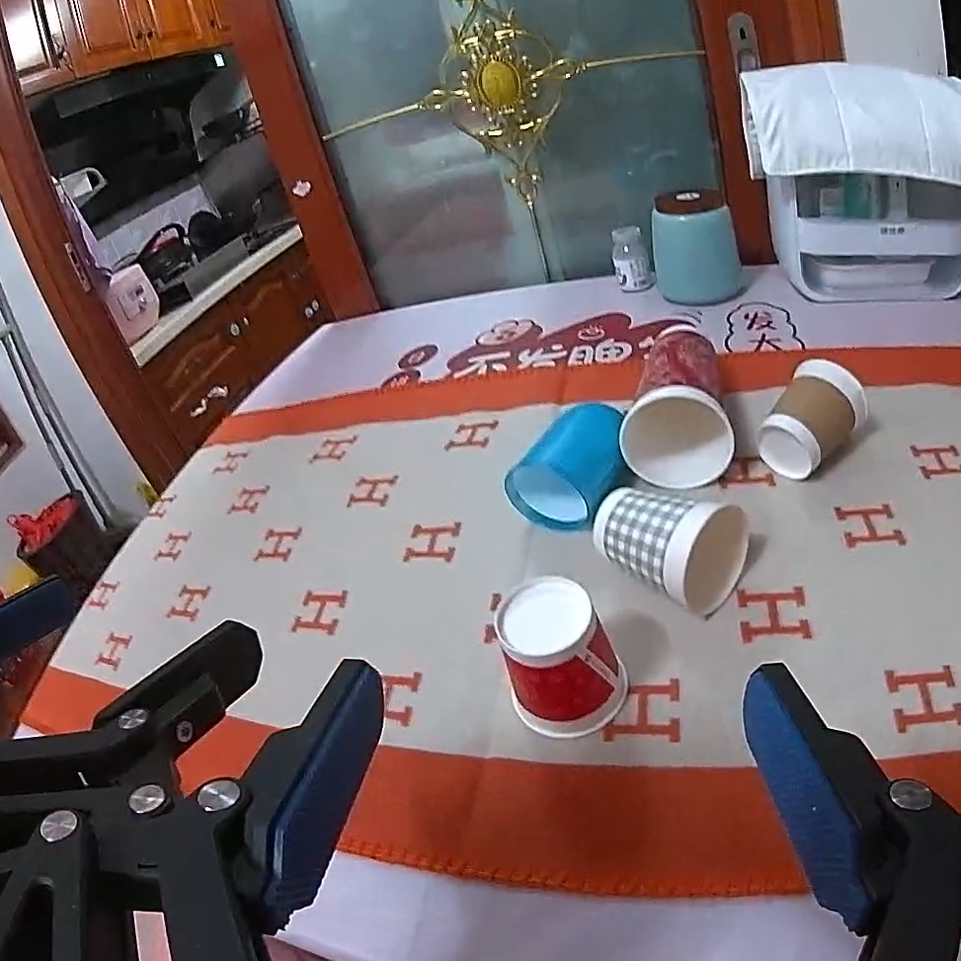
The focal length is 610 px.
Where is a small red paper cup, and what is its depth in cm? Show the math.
Location: (566, 674)
Endpoints: (510, 681), (606, 635)
Size in pixels = √((606 − 510)² + (681 − 635)²) = 106 px
Physical size ≈ 6.1 cm
Depth = focal length × physical size / size in pixels = 610 × 6.1 / 106 = 35.1 cm
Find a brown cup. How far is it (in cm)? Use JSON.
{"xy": [819, 411], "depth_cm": 45.6}
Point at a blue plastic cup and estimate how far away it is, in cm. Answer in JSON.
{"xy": [572, 469], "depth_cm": 46.6}
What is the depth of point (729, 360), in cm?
64.1
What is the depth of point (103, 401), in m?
1.254
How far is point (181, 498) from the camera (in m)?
0.697
